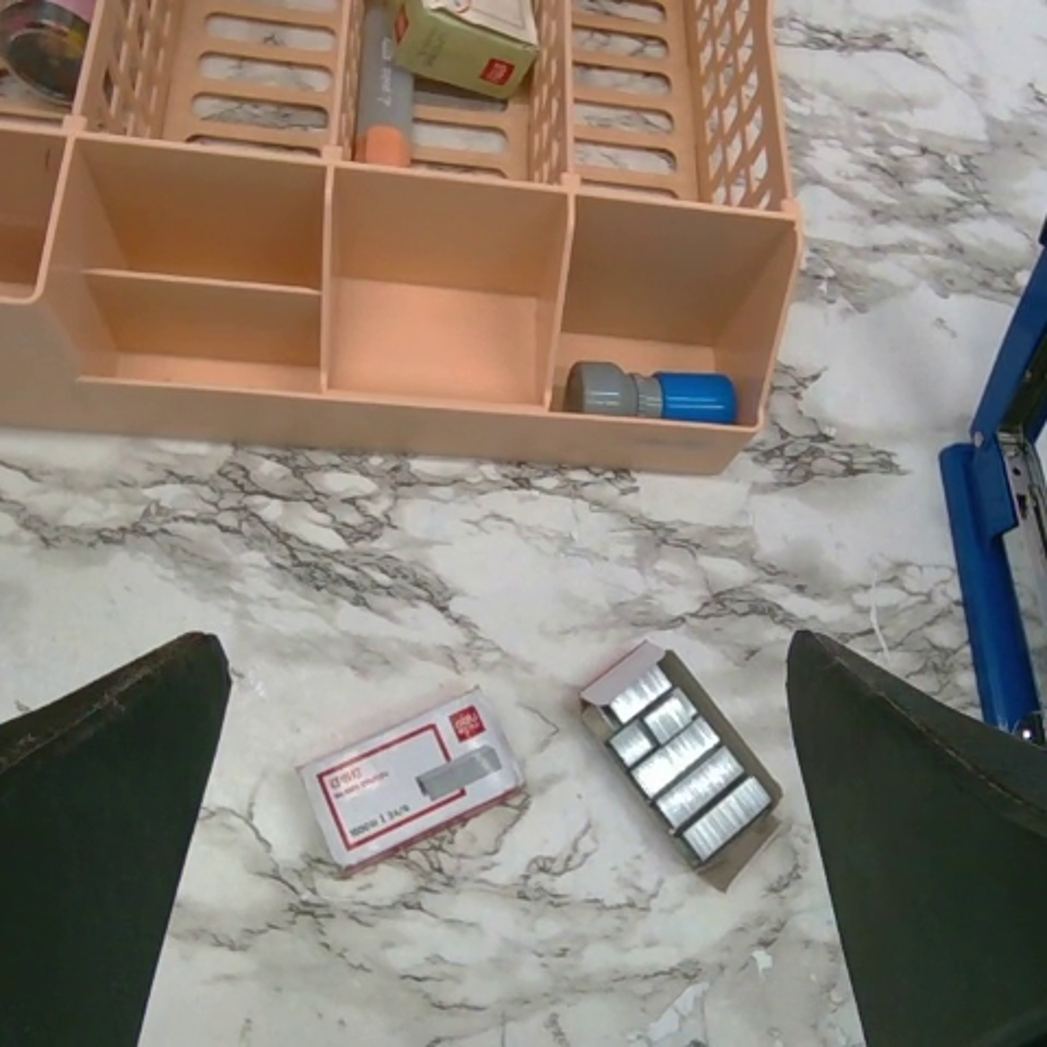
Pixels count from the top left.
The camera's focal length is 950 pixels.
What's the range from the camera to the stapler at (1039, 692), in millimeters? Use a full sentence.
The stapler at (1039, 692) appears at a camera distance of 367 mm.
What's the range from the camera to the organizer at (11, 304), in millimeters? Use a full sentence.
The organizer at (11, 304) appears at a camera distance of 276 mm.
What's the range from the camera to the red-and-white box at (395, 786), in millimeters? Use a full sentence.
The red-and-white box at (395, 786) appears at a camera distance of 314 mm.
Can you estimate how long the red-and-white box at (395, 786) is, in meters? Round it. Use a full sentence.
In the real world, the longest dimension of the red-and-white box at (395, 786) is about 0.07 m.
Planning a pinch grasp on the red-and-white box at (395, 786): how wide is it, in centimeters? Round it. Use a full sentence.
Width-wise, the red-and-white box at (395, 786) comes in at 4 cm.
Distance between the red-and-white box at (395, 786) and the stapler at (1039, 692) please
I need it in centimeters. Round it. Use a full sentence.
Taking depth into account, the red-and-white box at (395, 786) and the stapler at (1039, 692) are 25 cm apart.
